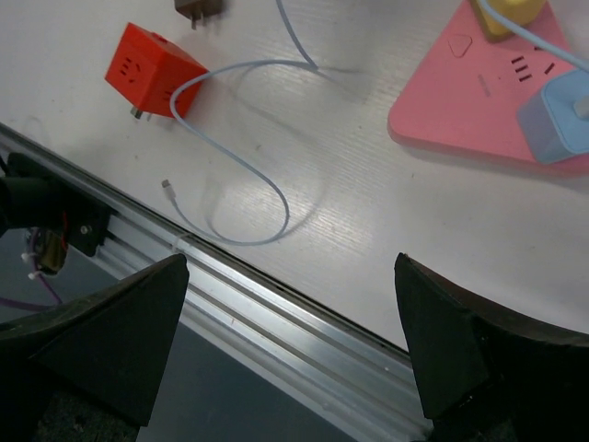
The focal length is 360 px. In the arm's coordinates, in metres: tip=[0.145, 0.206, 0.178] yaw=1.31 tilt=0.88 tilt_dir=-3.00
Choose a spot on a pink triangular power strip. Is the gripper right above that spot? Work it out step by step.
Pink triangular power strip: at (458, 103)
Going straight down, the gripper lands at: (385, 225)
Offset right in the image ~ 0.055 m
Offset up in the image ~ 0.087 m
Image right, in the arm's axes = (cos(yaw), sin(yaw)) = (cos(1.31), sin(1.31)) = (0.258, 0.966)
Image up, in the arm's axes = (-sin(yaw), cos(yaw)) = (-0.966, 0.258)
Move = offset right * image right + offset up * image up = 0.055 * (0.258, 0.966) + 0.087 * (-0.966, 0.258) = (-0.070, 0.076) m
New position = tip + move = (0.145, 0.206) + (-0.070, 0.076) = (0.075, 0.282) m
Distance to move = sqrt((-0.070)**2 + 0.076**2) = 0.103 m
Lined up (within 0.02 m)? 0.103 >= 0.02, so no
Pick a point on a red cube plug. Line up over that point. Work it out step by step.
Red cube plug: at (150, 66)
Going straight down, the gripper lands at: (385, 225)
Offset right in the image ~ -0.195 m
Offset up in the image ~ 0.137 m
Image right, in the arm's axes = (cos(yaw), sin(yaw)) = (cos(1.31), sin(1.31)) = (0.258, 0.966)
Image up, in the arm's axes = (-sin(yaw), cos(yaw)) = (-0.966, 0.258)
Move = offset right * image right + offset up * image up = -0.195 * (0.258, 0.966) + 0.137 * (-0.966, 0.258) = (-0.183, -0.153) m
New position = tip + move = (0.145, 0.206) + (-0.183, -0.153) = (-0.038, 0.053) m
Distance to move = sqrt((-0.183)**2 + (-0.153)**2) = 0.239 m
Already lined up (within 0.02 m)? 0.239 >= 0.02, so no
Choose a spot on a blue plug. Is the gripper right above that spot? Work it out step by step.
Blue plug: at (553, 120)
Going straight down, the gripper lands at: (385, 225)
Offset right in the image ~ 0.103 m
Offset up in the image ~ 0.067 m
Image right, in the arm's axes = (cos(yaw), sin(yaw)) = (cos(1.31), sin(1.31)) = (0.258, 0.966)
Image up, in the arm's axes = (-sin(yaw), cos(yaw)) = (-0.966, 0.258)
Move = offset right * image right + offset up * image up = 0.103 * (0.258, 0.966) + 0.067 * (-0.966, 0.258) = (-0.038, 0.117) m
New position = tip + move = (0.145, 0.206) + (-0.038, 0.117) = (0.107, 0.323) m
Distance to move = sqrt((-0.038)**2 + 0.117**2) = 0.123 m
Lined up (within 0.02 m)? 0.123 >= 0.02, so no
